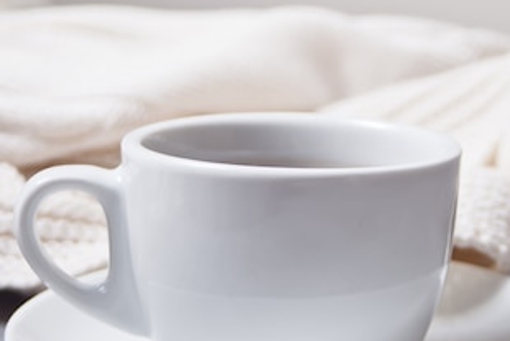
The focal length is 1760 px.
Question: Size comparison between the cup rim at (x=375, y=129) and the cup handle, please. Which is bigger?
Answer: The cup rim.

Question: Would the cup handle make it through a 6.1 centimetres-wide passage? Write 1 for yes and 0 for no.
Answer: 1

Question: Could you estimate how far the cup rim at (x=375, y=129) is from the camera? A rough figure will do. Spell it out.
Answer: Forty-eight centimetres.

